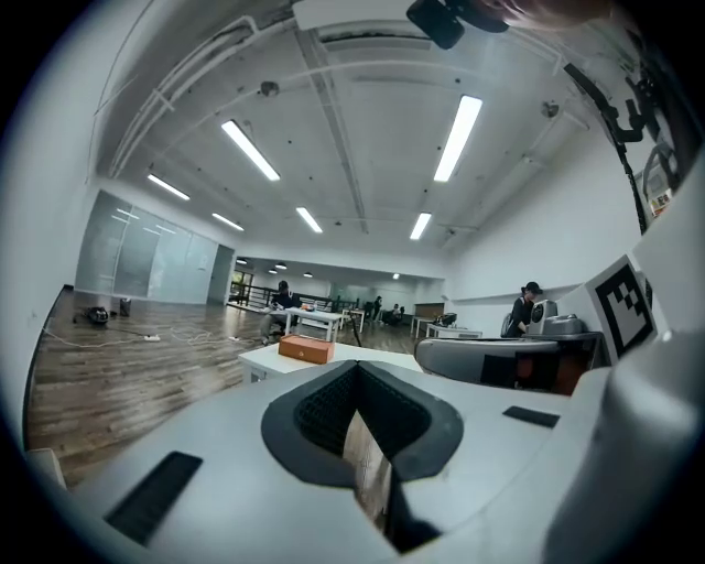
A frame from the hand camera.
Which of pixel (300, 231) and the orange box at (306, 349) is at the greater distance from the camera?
pixel (300, 231)

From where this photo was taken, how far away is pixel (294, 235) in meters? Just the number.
5.60

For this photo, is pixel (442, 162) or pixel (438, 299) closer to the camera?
pixel (442, 162)

